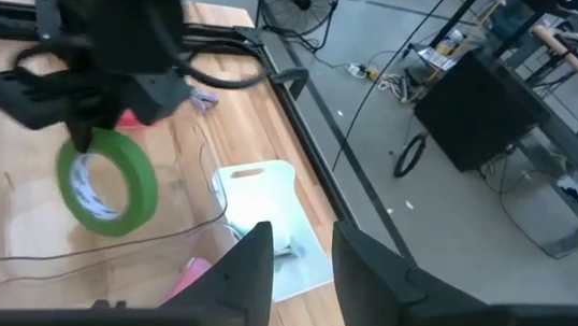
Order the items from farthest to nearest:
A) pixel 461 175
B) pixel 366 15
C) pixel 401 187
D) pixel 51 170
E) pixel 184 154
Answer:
pixel 366 15 → pixel 461 175 → pixel 401 187 → pixel 184 154 → pixel 51 170

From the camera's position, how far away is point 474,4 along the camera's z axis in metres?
3.333

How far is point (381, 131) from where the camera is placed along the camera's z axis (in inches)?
99.24

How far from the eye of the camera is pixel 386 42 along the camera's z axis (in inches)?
135.58

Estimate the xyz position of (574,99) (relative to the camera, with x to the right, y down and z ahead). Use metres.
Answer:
(2.530, -0.560, 3.224)

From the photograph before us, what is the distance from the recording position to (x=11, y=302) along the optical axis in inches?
13.95

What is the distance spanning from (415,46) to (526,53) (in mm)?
845

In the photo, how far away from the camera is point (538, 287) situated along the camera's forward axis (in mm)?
2209

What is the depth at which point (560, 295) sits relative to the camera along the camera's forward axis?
2.254 m

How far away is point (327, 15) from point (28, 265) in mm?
2669

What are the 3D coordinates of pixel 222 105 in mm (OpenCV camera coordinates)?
(-130, -111, 680)

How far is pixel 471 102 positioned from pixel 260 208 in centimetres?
231.5

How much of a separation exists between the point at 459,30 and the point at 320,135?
2012 millimetres

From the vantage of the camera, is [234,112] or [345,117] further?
[345,117]

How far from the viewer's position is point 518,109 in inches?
87.56

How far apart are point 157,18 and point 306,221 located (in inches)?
14.83

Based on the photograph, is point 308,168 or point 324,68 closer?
point 308,168

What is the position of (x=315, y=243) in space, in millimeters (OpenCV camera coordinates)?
(38, 119, 514)

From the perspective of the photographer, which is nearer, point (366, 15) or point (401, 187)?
point (401, 187)

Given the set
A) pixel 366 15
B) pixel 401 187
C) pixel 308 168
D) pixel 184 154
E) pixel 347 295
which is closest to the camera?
pixel 347 295

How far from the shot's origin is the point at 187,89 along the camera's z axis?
0.308 m

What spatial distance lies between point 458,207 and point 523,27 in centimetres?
143.5

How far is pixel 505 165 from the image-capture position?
9.608ft
